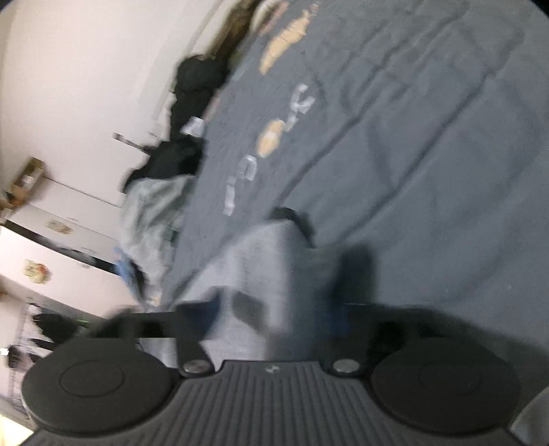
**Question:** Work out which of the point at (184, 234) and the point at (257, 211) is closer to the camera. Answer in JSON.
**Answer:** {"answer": "point at (257, 211)"}

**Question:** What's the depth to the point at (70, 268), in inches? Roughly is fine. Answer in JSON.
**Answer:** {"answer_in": 59}

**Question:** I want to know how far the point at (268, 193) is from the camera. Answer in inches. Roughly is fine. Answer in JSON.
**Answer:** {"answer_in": 11}

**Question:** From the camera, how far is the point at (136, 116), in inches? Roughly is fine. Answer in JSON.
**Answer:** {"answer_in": 63}

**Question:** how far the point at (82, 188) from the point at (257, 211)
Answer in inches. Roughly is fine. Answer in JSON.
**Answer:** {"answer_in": 102}

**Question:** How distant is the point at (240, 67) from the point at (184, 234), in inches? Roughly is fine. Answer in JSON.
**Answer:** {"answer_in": 31}

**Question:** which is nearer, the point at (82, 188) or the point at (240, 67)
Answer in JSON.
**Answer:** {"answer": "point at (240, 67)"}

